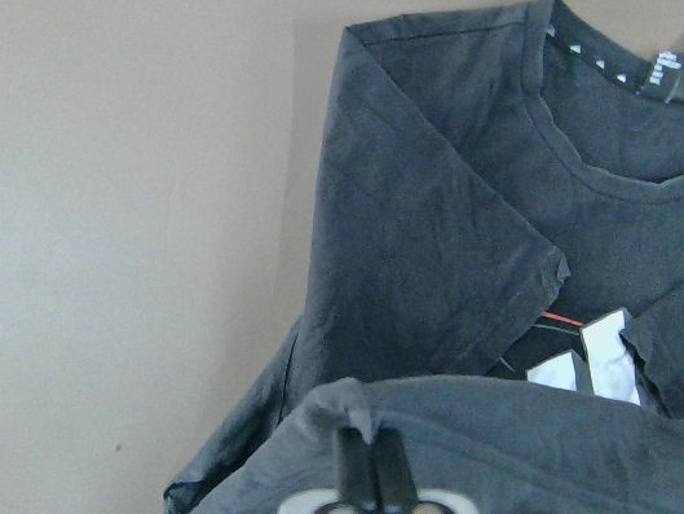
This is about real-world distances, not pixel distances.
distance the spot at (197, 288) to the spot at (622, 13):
13 inches
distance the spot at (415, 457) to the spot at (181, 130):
10 inches
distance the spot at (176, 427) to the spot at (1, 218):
6 inches
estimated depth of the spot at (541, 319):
13 inches
